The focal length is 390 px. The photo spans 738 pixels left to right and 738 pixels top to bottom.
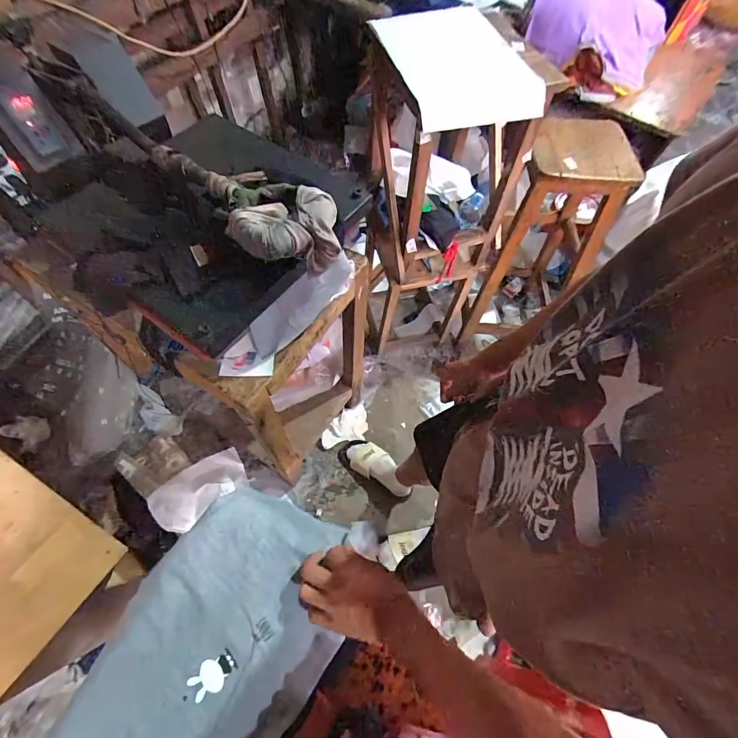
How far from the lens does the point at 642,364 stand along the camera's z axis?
0.662 feet

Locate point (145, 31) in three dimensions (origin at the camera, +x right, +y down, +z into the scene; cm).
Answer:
(-68.4, -103.1, 119.5)

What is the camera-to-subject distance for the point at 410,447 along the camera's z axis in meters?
1.489

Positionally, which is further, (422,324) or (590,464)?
(422,324)

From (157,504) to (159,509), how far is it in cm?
1.5

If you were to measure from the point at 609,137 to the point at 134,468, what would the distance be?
1762 millimetres

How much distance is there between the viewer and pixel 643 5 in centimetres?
121.3

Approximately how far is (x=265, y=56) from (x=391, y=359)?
134.2 centimetres

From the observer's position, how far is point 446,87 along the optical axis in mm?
714

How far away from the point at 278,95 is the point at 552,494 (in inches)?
86.50

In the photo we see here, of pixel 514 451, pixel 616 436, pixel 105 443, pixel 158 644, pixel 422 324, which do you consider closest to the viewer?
pixel 616 436

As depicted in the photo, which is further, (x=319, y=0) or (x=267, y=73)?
(x=267, y=73)

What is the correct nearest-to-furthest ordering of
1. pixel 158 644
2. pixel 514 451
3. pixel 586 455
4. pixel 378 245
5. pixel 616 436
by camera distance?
pixel 616 436 → pixel 586 455 → pixel 514 451 → pixel 158 644 → pixel 378 245

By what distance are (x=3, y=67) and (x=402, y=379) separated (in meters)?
1.301

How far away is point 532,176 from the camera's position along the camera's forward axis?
1.027m

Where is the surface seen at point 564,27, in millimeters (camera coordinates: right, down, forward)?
(605, -1057, 1211)

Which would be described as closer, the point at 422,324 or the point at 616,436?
the point at 616,436

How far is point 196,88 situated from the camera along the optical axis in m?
1.424

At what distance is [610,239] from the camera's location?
1.343 meters

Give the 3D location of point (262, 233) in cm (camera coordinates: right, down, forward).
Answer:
(-14.2, -18.1, 52.3)

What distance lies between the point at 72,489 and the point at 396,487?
1026 millimetres

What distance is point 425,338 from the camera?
166.3 cm

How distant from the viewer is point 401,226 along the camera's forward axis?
3.364ft
